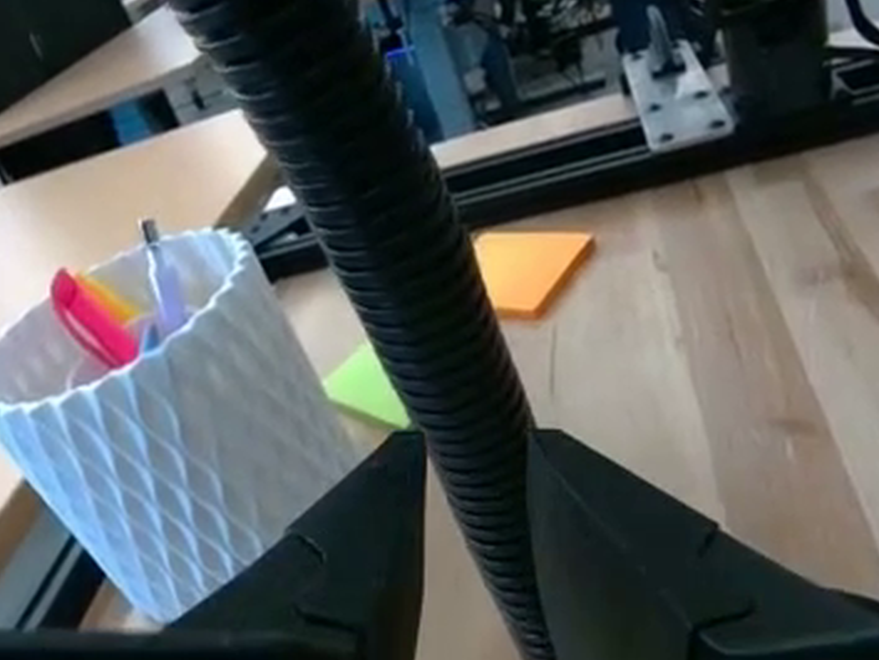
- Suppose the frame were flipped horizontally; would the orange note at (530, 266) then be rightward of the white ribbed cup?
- No.
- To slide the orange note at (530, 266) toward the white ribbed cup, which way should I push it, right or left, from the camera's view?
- Left.
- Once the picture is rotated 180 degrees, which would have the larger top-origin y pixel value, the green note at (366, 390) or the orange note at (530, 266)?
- The orange note.
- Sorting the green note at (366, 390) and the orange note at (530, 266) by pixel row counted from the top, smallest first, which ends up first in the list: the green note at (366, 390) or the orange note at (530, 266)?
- The orange note.
